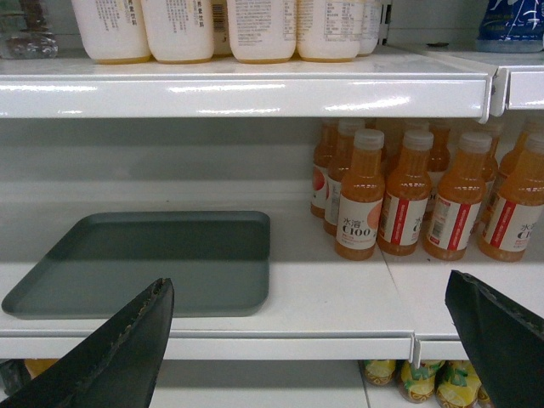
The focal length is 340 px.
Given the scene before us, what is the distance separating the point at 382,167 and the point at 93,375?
0.482 meters

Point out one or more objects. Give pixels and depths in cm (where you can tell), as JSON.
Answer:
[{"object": "shelf", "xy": [327, 293], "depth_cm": 46.6}, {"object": "bottles", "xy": [408, 200], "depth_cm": 49.2}, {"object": "silver tray", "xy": [153, 259]}]

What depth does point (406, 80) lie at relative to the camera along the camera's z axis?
25.4 cm

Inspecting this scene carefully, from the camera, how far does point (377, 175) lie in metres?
0.476

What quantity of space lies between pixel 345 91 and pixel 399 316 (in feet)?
0.993

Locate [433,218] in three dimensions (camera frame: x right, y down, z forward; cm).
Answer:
(23.9, 1.2, 51.9)

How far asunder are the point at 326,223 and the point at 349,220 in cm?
9.1

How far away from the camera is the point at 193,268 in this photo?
50.6 cm

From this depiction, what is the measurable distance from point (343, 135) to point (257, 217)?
8.29 inches

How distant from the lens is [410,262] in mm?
527

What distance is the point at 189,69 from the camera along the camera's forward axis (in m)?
0.279

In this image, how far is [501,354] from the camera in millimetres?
80

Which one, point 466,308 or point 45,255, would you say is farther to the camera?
point 45,255

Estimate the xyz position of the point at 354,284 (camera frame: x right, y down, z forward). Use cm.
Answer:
(11.0, 10.5, 48.2)

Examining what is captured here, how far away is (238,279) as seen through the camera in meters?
0.482

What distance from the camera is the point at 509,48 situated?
39.4 centimetres

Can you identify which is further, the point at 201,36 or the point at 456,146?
the point at 456,146

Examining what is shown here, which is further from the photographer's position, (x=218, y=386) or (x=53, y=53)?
(x=218, y=386)
